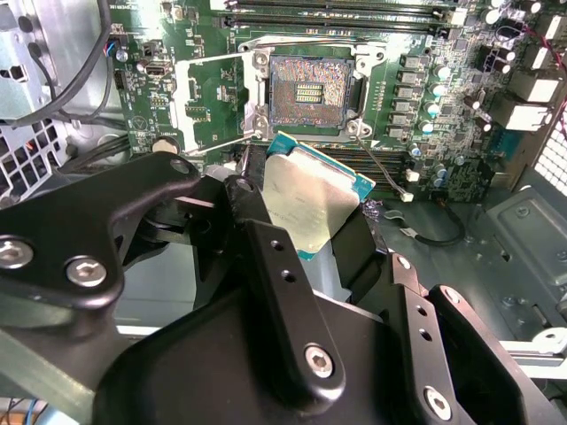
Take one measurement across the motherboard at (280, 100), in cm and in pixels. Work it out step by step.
True size: about 30.3 cm
Opposite edges: (121, 100), (550, 100)
Size in pixels = 550 - 121 = 429 px
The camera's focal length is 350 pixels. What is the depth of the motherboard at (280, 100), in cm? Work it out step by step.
Distance from the camera = focal length * true size / size in pixels = 350 * 30.3 / 429 = 24.7 cm
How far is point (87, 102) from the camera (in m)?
0.282
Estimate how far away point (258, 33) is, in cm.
23.6
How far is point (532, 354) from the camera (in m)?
0.192
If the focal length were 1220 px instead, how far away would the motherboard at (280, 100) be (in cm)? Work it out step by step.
Distance from the camera = focal length * true size / size in pixels = 1220 * 30.3 / 429 = 86.2 cm
